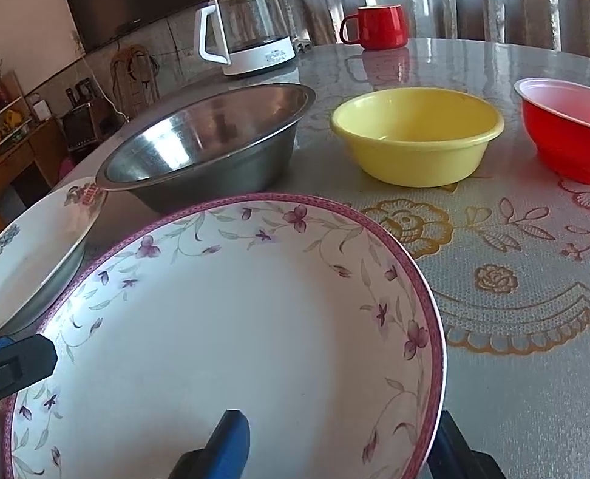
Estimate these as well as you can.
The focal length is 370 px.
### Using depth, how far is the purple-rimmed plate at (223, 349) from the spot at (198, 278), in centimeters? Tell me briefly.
Going straight from the purple-rimmed plate at (223, 349) to the spot at (198, 278) covers 5.0 cm.

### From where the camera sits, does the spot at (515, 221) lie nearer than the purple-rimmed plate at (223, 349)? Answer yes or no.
No

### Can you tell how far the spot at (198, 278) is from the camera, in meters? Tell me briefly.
Relative to the camera, the spot at (198, 278) sits at a depth of 0.197 m.

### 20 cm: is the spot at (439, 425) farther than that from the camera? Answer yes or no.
No

